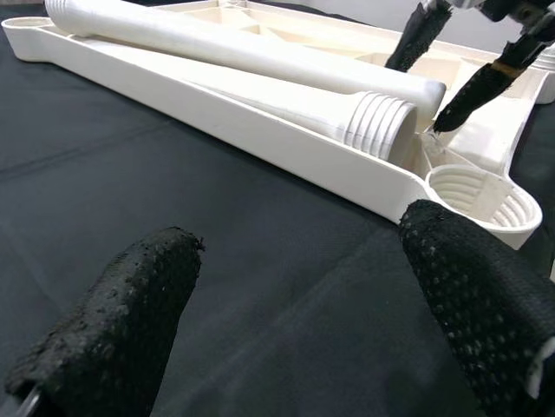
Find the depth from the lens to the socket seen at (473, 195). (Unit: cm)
About 20.3 centimetres.
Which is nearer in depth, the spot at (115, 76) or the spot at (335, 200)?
The spot at (335, 200).
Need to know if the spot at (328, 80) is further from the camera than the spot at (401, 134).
yes
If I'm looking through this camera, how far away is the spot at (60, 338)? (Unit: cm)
Looks like 5.6 centimetres.
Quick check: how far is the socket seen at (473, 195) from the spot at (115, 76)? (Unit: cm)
~29.8 centimetres
